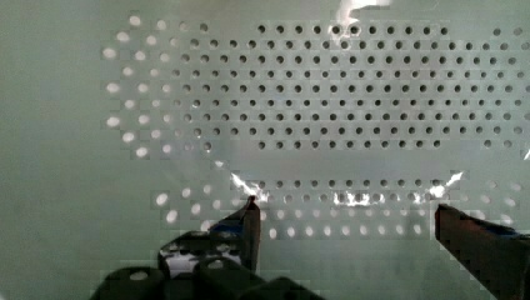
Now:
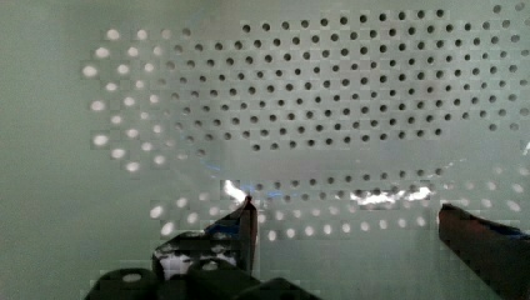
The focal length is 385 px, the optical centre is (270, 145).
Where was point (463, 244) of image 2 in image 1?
on the gripper
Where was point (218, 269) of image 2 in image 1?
on the gripper
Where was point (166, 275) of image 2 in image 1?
on the gripper
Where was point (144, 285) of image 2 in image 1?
on the gripper
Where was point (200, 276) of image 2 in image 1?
on the gripper
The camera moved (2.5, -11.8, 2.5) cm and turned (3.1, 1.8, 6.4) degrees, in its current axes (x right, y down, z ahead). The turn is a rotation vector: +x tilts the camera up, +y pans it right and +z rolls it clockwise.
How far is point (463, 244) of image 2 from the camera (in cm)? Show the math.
Same point in image 1: it moves with the camera, so can't triangulate
Depth ≈ 15.4 cm
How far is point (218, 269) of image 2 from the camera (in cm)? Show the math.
Same point in image 1: it moves with the camera, so can't triangulate
Depth ≈ 10.1 cm
